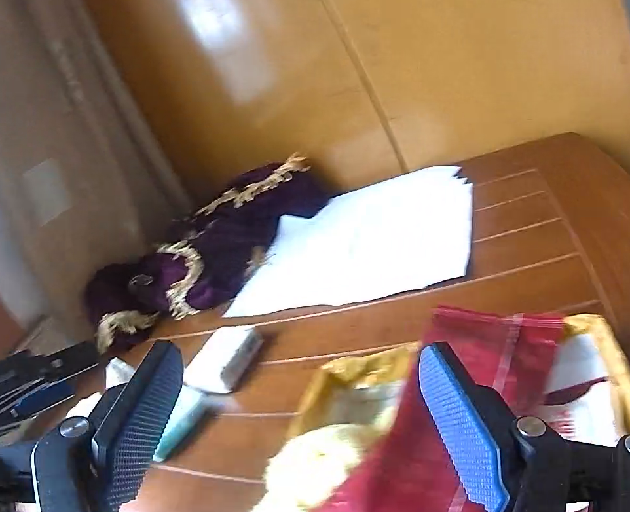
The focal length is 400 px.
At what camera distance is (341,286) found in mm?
425

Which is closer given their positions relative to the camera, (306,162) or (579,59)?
(579,59)

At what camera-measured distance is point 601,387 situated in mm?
172

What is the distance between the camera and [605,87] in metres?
0.446

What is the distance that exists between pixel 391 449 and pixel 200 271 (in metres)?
0.411

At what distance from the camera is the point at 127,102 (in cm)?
64.1

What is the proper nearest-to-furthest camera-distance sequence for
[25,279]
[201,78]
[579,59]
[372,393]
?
[372,393] < [579,59] < [25,279] < [201,78]

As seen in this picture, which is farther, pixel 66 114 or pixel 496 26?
pixel 66 114

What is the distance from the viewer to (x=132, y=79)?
633 mm

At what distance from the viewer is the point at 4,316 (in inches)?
17.66

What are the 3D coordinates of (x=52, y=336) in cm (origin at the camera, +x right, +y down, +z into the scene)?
(-39.2, 12.6, 50.7)

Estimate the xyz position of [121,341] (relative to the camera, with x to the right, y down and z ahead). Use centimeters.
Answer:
(-26.8, 12.2, 50.9)

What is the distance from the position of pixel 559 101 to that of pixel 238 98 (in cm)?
50.4

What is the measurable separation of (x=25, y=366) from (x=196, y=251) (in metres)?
0.357

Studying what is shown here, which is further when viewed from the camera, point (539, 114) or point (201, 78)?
point (201, 78)

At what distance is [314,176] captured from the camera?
25.79 inches

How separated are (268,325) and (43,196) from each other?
1.255ft

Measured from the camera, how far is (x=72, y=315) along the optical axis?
1.750 feet

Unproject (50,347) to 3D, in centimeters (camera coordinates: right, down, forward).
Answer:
(-39.3, 14.2, 49.8)

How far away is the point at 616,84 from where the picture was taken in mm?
439

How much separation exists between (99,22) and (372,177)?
0.579m

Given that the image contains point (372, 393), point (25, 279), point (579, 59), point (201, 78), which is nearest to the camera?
point (372, 393)

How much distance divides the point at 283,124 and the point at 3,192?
446 millimetres
